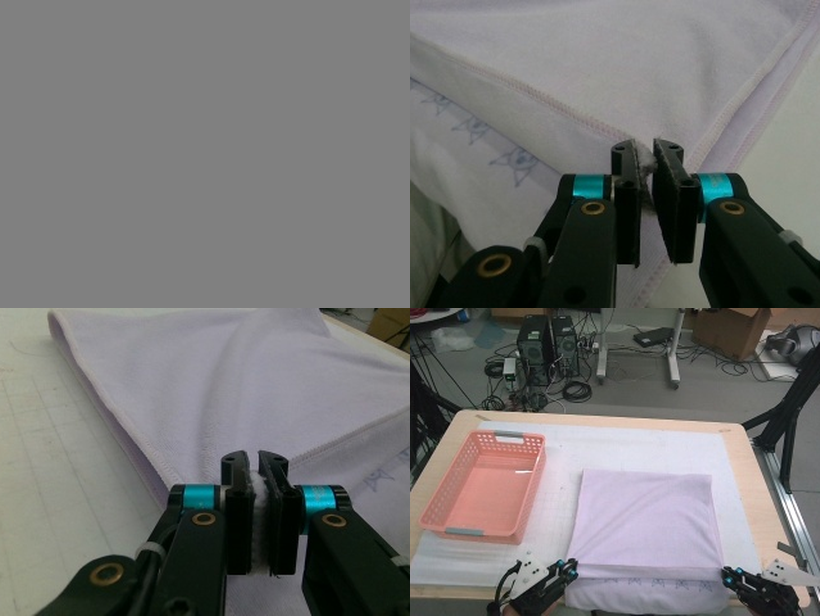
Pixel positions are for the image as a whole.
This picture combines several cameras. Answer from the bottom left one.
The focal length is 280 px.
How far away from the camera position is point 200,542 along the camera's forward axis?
6.3 centimetres

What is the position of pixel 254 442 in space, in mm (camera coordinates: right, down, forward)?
(36, -15, 203)

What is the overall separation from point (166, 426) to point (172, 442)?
0.054ft

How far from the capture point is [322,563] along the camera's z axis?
0.211 feet

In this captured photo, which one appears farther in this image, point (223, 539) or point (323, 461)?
point (323, 461)

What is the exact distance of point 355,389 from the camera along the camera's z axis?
0.277 m

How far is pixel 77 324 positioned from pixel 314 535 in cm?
29.5

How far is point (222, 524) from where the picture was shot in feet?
0.227

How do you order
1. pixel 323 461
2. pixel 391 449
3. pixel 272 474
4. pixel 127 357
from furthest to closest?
1. pixel 127 357
2. pixel 391 449
3. pixel 323 461
4. pixel 272 474

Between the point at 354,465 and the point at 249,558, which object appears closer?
the point at 249,558

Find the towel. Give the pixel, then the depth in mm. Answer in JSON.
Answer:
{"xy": [222, 390], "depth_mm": 237}

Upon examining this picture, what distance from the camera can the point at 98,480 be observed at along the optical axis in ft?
0.553

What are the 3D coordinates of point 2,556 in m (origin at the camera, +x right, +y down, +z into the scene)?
(-0.092, 0.043, 0.132)

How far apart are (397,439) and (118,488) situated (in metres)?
0.205

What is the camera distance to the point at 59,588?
0.411ft

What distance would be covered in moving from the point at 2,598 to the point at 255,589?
0.342ft

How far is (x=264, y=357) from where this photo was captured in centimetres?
29.7

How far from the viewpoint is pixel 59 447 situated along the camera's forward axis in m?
0.184
